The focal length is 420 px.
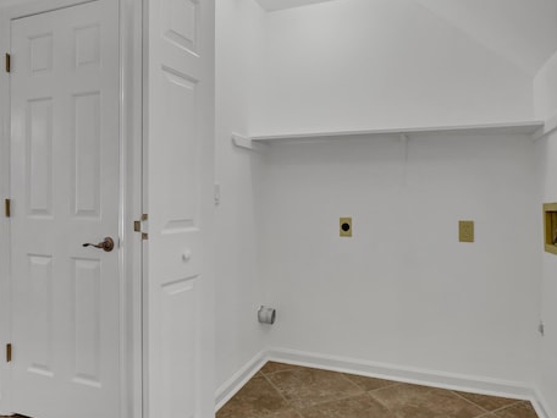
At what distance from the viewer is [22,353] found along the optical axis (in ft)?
7.26

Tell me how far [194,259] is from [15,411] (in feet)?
4.51

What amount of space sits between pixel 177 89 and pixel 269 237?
64.4 inches

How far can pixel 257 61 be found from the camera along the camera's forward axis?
10.0 feet

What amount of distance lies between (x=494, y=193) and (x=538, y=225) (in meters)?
0.30

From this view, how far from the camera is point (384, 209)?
2.84 meters

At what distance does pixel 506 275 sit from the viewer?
2562mm

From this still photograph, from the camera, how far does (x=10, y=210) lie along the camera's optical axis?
224 cm

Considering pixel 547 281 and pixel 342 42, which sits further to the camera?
pixel 342 42

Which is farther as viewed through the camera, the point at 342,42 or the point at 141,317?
the point at 342,42

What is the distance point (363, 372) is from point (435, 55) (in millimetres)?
2167

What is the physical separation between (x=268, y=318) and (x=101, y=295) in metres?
1.33

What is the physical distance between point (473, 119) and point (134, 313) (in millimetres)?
2252

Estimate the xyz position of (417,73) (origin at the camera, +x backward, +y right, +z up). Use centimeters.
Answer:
(-274, 92, 89)

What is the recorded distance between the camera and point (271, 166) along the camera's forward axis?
313 cm

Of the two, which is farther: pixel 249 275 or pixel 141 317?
pixel 249 275

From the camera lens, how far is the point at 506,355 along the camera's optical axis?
2.57 metres

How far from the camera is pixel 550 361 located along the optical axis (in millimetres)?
2182

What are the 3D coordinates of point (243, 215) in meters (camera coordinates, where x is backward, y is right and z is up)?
(-2.89, -0.24, -0.04)

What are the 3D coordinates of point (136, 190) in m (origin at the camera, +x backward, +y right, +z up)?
(-1.60, -0.53, 0.07)

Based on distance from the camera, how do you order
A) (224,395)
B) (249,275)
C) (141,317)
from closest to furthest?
(141,317) < (224,395) < (249,275)

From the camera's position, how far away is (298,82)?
304 cm

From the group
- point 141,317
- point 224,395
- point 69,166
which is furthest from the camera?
point 224,395
